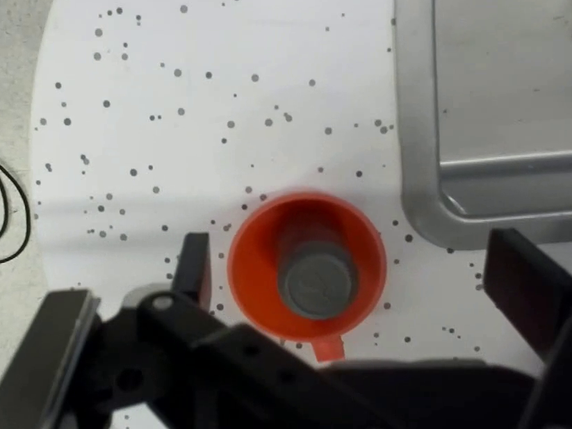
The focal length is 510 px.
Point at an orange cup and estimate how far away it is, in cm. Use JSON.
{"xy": [251, 281], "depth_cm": 19.2}
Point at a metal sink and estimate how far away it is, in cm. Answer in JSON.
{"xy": [417, 150], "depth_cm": 21.3}
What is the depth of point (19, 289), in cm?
86.9
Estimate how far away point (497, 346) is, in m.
0.23
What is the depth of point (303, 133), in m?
0.22
